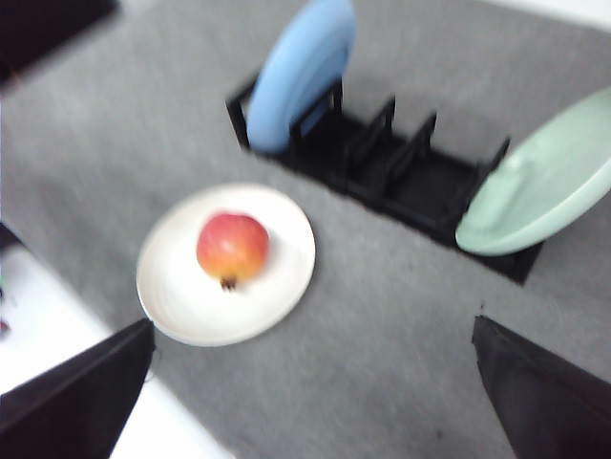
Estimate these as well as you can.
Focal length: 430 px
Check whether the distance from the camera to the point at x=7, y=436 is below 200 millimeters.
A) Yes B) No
A
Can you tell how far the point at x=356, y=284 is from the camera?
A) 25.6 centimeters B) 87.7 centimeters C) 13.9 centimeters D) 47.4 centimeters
D
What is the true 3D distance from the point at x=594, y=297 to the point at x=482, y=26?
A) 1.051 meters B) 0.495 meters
B
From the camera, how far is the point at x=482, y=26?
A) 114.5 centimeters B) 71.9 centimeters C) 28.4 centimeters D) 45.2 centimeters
B
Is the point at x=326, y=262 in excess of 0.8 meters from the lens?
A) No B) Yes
A
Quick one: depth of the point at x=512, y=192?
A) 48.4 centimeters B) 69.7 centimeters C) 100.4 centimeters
A
